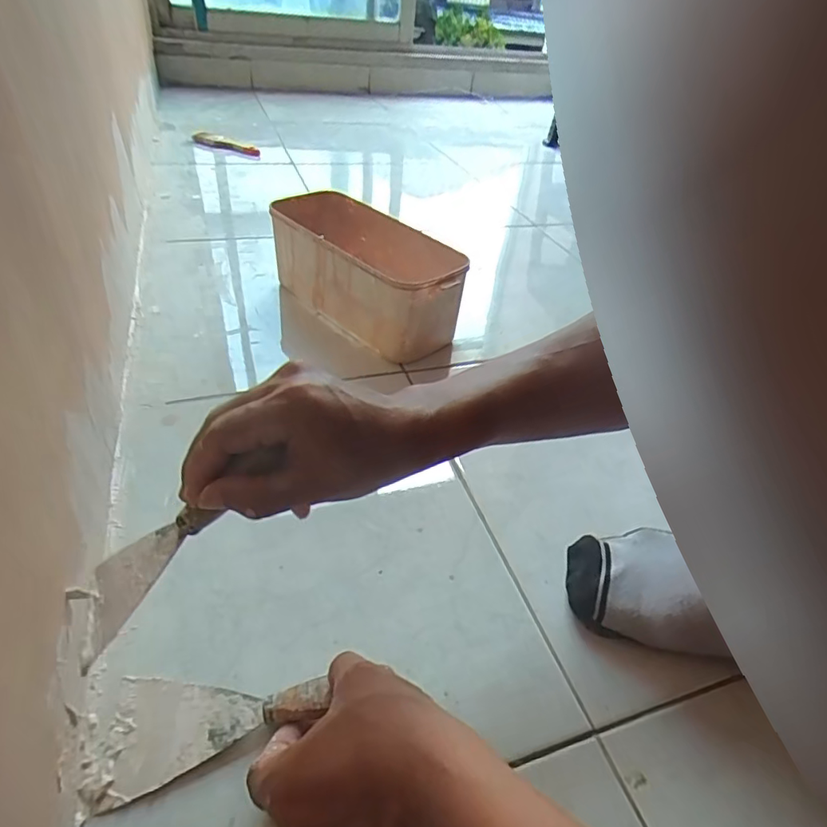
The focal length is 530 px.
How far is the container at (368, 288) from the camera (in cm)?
69.8
